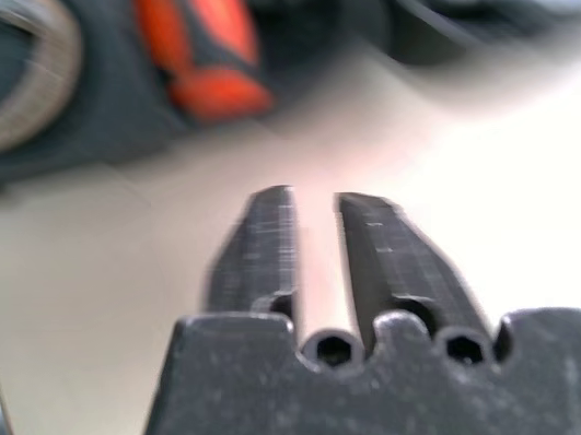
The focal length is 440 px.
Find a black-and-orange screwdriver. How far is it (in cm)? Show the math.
Position in the image: (197, 25)
Edge pixels: (145, 37), (246, 7)
Span in the image = √((246 − 145)² + (37 − 7)²) = 105 px
Real span ≈ 3.0 cm
Depth = focal length × real span ÷ span in the image = 440 × 3.0 ÷ 105 = 12.6 cm
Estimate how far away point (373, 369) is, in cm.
5.1
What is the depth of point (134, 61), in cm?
11.8
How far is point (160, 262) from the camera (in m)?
0.123
